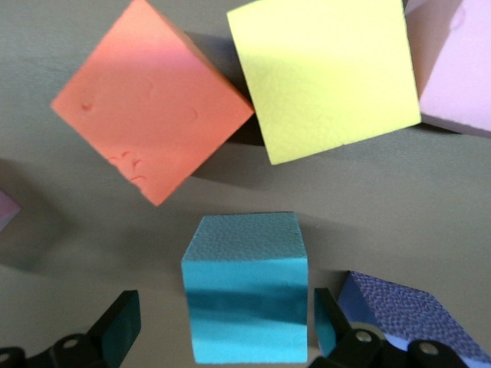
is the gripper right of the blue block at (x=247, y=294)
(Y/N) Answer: N
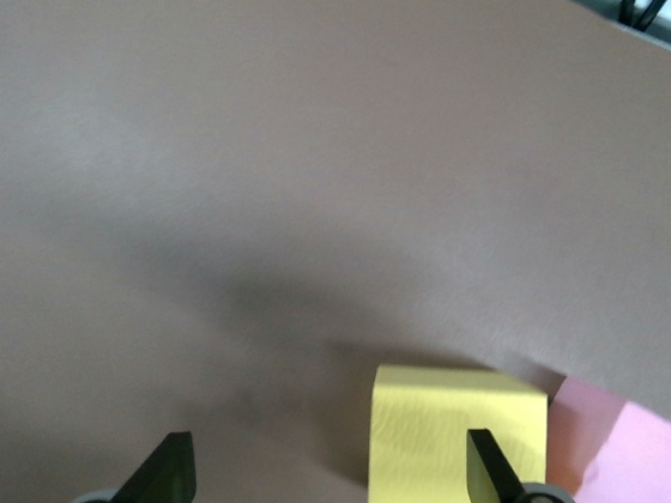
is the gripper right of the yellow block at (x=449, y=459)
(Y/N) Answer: N
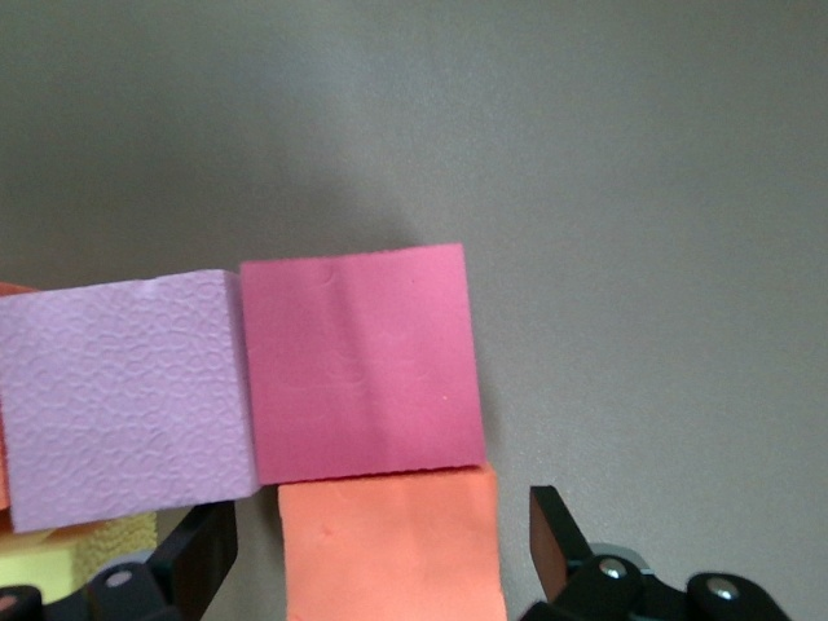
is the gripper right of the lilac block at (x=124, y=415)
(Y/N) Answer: Y
